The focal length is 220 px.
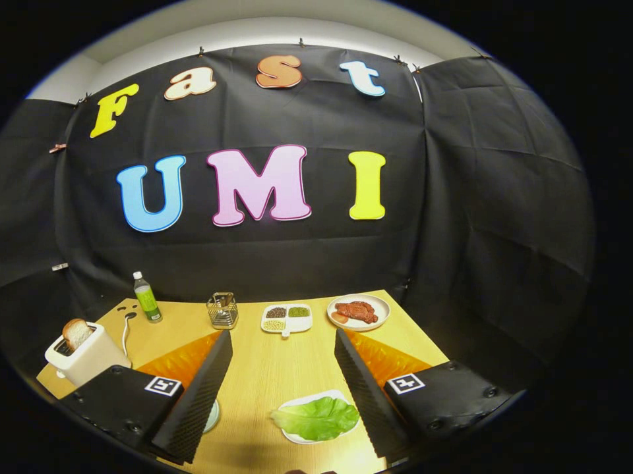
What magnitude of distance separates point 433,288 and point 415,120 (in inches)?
34.90

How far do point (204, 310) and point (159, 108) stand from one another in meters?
0.996

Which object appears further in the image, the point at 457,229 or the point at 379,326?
the point at 457,229

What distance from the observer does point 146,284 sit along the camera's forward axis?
549 mm

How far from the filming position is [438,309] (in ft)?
2.660

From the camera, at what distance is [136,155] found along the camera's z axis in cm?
59.6

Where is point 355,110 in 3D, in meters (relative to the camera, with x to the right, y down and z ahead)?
(0.183, -0.596, 0.741)

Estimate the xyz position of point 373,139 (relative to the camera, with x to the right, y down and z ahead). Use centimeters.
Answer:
(24.3, -45.2, 77.5)

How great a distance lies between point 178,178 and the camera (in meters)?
0.658

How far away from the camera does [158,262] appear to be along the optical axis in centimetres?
70.5

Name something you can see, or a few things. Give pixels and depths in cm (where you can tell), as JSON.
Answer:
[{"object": "white tray", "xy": [297, 401], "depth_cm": 30.4}, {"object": "wooden tabletop", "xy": [268, 375], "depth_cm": 38.3}, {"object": "toaster", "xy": [86, 359]}, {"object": "bread slice", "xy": [76, 332]}]

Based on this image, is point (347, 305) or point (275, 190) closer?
point (347, 305)

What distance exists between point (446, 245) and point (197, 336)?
3.315 ft

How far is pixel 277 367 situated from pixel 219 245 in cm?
53.2

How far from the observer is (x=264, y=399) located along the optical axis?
307 millimetres

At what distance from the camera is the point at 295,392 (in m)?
0.335

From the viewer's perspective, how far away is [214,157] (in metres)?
0.666

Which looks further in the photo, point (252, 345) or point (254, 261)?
point (254, 261)
